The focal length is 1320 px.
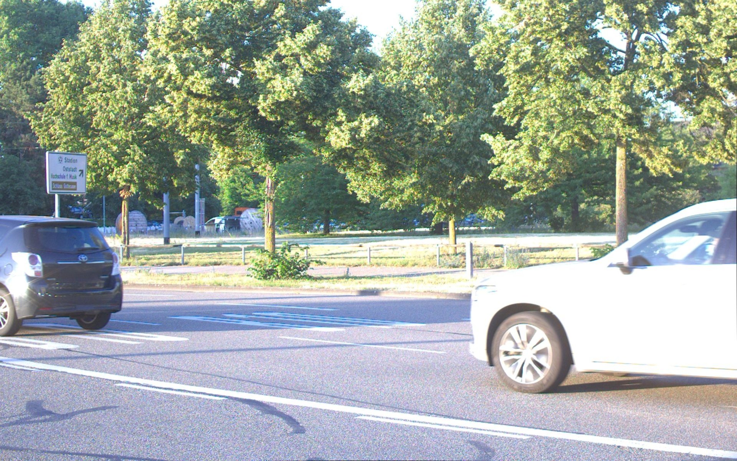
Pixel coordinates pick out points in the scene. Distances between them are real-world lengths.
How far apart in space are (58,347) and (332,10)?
19318mm

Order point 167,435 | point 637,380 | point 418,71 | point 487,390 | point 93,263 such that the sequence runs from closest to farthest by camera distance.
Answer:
point 167,435, point 637,380, point 487,390, point 93,263, point 418,71

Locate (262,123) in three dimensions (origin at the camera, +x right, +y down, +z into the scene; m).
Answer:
(-2.65, -2.58, 33.54)

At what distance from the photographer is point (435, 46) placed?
39.8m

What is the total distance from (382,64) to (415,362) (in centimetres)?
1985

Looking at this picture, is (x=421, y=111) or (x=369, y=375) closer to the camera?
(x=369, y=375)

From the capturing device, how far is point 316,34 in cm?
3214

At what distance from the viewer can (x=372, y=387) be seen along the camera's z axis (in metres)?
12.1

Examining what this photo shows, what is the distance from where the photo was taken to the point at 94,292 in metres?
17.1

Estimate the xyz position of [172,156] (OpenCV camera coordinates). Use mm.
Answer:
(-6678, -2393, 45473)

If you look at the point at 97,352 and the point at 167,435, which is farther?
the point at 97,352

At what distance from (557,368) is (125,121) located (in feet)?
111

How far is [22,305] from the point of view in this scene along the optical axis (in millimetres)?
17204

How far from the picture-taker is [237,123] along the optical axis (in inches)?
1289

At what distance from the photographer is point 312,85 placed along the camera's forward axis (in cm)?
3116

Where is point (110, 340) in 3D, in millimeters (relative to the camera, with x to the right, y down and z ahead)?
(-3303, 1471, 17006)

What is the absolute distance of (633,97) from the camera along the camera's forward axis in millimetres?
24947

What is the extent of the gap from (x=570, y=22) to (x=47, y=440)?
17.9 metres

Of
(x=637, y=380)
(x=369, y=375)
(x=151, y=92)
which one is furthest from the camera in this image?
(x=151, y=92)

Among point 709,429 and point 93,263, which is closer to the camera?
point 709,429

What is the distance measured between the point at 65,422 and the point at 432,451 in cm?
300

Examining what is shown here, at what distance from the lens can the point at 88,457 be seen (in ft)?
27.6

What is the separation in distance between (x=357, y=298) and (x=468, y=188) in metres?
12.0
